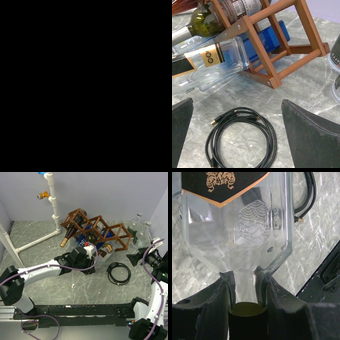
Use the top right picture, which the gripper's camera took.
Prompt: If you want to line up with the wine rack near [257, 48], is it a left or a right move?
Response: Right.

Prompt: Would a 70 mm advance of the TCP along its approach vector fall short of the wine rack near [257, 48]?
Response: Yes.

